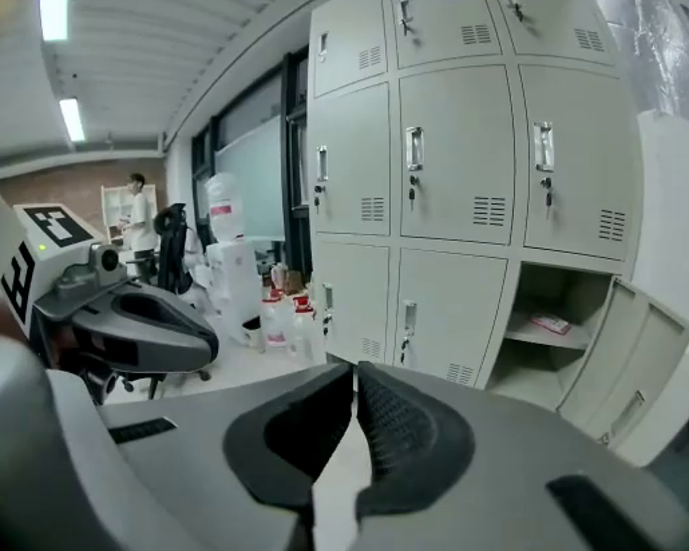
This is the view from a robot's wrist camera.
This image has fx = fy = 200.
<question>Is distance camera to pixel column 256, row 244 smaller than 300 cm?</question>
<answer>yes</answer>
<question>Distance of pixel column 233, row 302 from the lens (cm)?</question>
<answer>154.5 cm</answer>
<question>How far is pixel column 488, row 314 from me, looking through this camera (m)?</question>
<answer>0.445 m</answer>
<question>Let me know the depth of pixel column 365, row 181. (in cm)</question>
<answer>53.8 cm</answer>
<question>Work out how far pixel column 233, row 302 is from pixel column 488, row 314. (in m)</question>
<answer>1.684 m</answer>
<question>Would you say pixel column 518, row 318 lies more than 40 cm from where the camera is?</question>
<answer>yes</answer>
